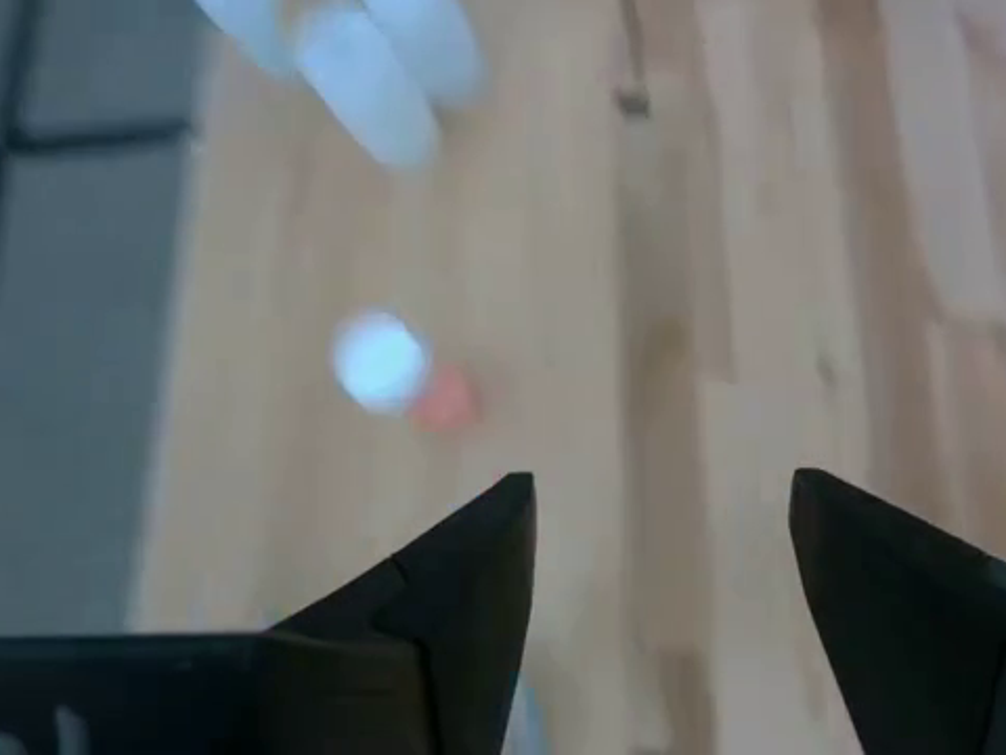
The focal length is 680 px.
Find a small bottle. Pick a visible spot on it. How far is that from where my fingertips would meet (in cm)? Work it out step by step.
Where the fingertips would meet: at (662, 503), depth ≈ 11.0 cm
Small bottle: at (395, 380), depth ≈ 20.3 cm
Ahead = object depth - fingertip depth = 20.3 - 11.0 = 9.3 cm
Right of the fingertips ≈ -7.1 cm
Down from the fingertips ≈ -2.0 cm
Straight-line distance = √(ahead² + right² + down²) = √(9.3² + (-7.1)² + (-2.0)²) = 11.9 cm
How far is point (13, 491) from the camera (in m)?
1.470
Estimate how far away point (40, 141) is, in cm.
167.9
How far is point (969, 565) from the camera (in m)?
0.071
